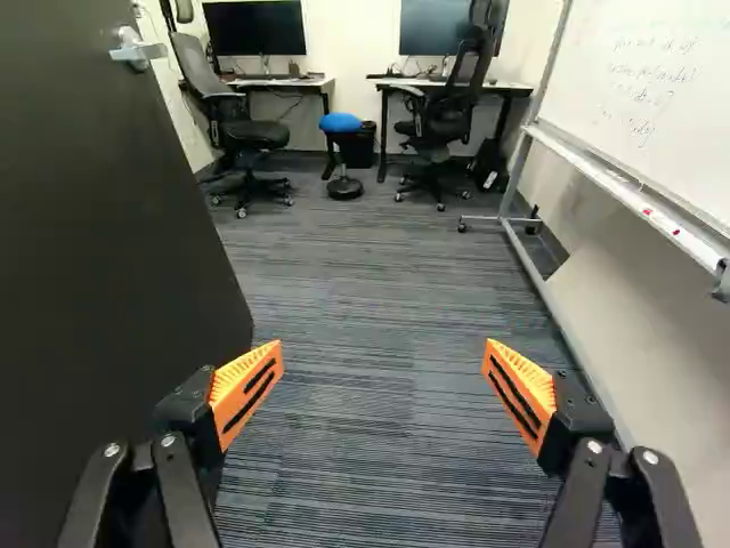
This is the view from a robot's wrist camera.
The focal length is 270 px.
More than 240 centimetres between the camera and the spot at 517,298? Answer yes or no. no
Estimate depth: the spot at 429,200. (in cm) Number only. 233.3
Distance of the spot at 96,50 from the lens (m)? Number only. 0.465
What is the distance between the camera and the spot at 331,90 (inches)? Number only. 105.3
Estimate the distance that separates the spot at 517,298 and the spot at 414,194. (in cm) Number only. 137.6
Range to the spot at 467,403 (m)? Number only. 1.029
